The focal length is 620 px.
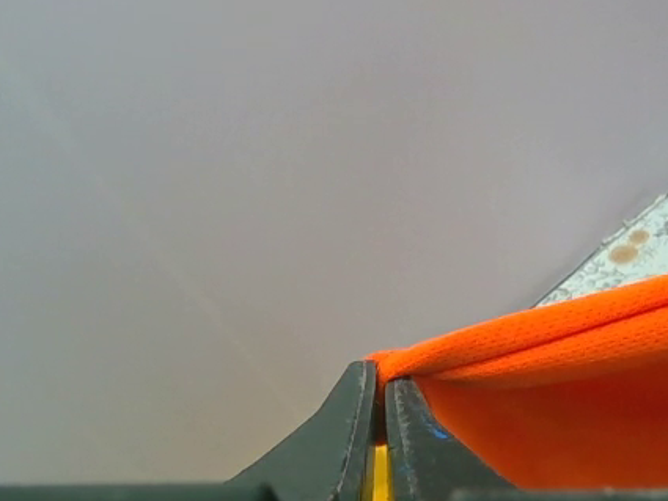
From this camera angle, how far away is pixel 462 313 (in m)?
0.865

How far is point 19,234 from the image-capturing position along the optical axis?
1.939ft

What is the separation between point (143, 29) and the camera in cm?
57.1

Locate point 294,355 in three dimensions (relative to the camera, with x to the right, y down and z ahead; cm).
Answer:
(-4.8, 13.2, 77.1)

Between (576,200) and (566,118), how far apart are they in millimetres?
128

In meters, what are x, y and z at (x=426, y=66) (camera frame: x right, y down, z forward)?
(0.104, -0.202, 0.695)

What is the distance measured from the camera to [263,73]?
626 mm

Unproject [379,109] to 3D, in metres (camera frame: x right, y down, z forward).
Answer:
(0.051, -0.154, 0.691)

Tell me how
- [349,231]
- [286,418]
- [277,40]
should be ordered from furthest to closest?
[286,418]
[349,231]
[277,40]

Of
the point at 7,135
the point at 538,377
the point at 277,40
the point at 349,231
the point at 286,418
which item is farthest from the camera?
the point at 286,418

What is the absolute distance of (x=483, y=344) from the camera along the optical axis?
13.5 centimetres

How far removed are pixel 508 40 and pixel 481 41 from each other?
0.038 metres

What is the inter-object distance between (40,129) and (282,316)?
31.9 cm

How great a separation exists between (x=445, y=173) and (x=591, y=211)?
28.2 cm

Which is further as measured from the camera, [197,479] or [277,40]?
[197,479]

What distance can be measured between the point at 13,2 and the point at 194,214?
0.231 metres

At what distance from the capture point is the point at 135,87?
1.919ft

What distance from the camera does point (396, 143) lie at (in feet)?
2.353

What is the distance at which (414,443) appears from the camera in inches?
3.59

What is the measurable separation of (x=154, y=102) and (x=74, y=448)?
391mm

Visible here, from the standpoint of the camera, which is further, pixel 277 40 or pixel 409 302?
pixel 409 302

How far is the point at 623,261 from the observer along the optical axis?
34.11 inches

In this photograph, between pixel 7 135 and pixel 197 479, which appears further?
pixel 197 479
